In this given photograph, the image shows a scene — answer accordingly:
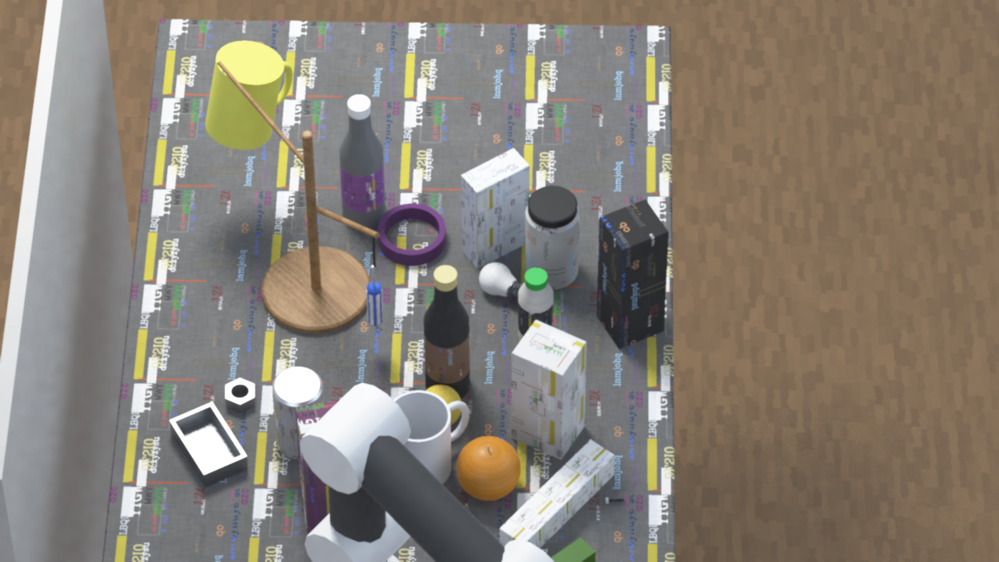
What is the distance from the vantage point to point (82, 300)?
5.524 meters

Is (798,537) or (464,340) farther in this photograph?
(798,537)

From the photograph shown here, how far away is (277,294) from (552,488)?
0.511 meters

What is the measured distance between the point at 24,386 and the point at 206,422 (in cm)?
37.8

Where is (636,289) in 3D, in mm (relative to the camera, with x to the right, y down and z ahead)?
(181, 12, 5254)

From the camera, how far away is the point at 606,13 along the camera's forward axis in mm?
7015

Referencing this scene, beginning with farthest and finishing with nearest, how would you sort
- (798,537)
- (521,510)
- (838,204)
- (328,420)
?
1. (838,204)
2. (798,537)
3. (521,510)
4. (328,420)

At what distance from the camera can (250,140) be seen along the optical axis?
531.3 cm

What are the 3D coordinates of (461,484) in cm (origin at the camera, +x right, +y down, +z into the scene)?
(-5.0, 26.5, 515.0)

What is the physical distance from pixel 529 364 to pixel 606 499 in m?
0.216

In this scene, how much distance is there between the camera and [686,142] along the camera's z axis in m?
6.819

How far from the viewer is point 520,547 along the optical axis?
471.5 cm

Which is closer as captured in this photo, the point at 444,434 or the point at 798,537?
the point at 444,434

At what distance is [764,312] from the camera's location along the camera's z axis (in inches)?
259.00

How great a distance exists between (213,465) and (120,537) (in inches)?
6.39

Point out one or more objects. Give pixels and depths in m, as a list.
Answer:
- mug (233,106): 5.273 m

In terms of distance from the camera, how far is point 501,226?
5.389m

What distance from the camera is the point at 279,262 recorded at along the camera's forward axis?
5.415 meters
